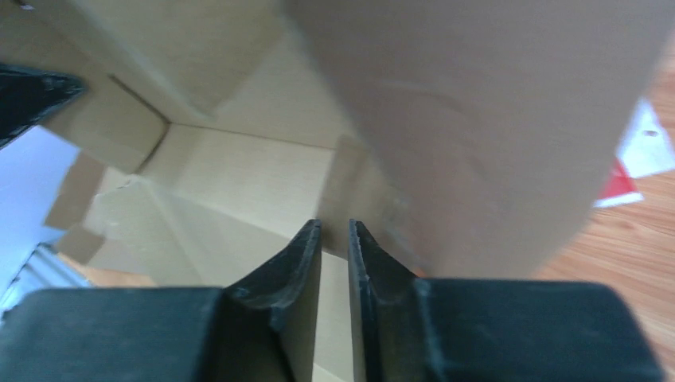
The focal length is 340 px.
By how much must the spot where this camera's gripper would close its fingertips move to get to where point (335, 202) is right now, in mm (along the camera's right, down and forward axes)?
(7, -11, 34)

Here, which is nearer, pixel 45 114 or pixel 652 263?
pixel 45 114

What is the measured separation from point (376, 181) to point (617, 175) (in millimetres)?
368

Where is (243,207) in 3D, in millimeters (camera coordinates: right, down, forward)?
(-60, 12, 228)

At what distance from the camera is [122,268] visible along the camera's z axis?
22.96 inches

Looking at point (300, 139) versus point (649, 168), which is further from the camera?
point (649, 168)

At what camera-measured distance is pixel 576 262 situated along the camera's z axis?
36.9 centimetres

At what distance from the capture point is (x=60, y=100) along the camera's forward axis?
0.24m

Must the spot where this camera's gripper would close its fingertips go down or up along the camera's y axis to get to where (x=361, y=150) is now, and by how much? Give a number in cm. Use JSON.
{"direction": "up", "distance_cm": 3.9}

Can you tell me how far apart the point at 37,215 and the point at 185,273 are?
20.32 inches

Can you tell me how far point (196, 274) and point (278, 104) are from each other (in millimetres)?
257

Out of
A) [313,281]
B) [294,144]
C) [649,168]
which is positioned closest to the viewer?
[313,281]

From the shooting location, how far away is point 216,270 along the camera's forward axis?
1.085ft

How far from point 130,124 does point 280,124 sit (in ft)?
0.49

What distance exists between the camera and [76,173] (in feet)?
2.11

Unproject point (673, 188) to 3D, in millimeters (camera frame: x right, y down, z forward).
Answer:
(366, -1, 366)

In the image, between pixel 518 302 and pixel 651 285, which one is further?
pixel 651 285

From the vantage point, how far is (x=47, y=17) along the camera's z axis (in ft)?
0.72

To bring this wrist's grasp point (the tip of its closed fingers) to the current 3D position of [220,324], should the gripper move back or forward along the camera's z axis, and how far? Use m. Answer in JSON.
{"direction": "back", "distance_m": 0.113}

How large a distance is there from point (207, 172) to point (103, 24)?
0.11m

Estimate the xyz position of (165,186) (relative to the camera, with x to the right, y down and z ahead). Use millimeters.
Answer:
(-138, -2, 278)

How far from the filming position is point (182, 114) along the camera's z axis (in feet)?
0.90

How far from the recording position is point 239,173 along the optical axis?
240 millimetres

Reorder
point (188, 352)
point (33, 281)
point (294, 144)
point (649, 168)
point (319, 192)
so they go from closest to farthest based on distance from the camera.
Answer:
point (188, 352) → point (319, 192) → point (294, 144) → point (649, 168) → point (33, 281)

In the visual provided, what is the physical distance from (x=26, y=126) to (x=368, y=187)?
0.23m

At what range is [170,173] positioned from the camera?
280 mm

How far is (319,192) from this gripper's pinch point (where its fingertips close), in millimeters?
50
